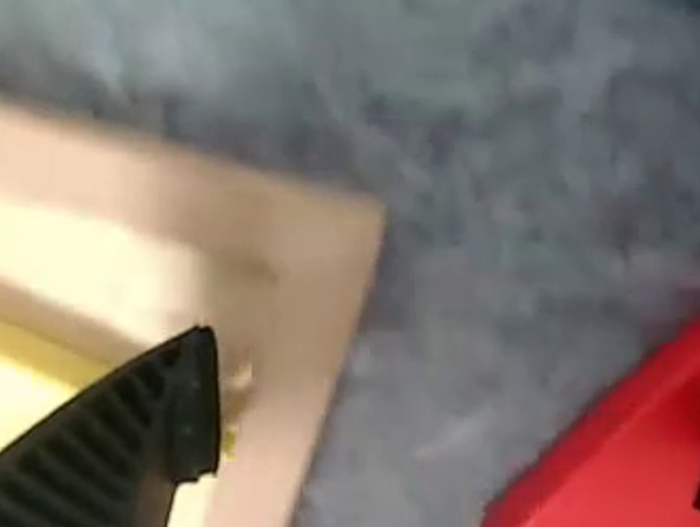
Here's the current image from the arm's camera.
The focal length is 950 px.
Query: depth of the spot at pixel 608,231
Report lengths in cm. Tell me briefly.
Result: The distance between the lens and the spot at pixel 608,231 is 12.0 centimeters.
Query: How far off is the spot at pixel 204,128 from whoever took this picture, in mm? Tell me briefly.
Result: Along the camera's viewing axis, the spot at pixel 204,128 is 117 millimeters out.
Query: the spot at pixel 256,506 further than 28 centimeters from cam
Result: No
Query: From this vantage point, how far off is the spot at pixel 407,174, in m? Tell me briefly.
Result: From where the picture was taken, the spot at pixel 407,174 is about 0.118 meters away.
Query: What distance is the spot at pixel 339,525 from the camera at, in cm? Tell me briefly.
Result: Seen from the camera, the spot at pixel 339,525 lies at a depth of 13.5 centimeters.
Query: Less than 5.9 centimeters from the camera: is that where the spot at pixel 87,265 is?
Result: No
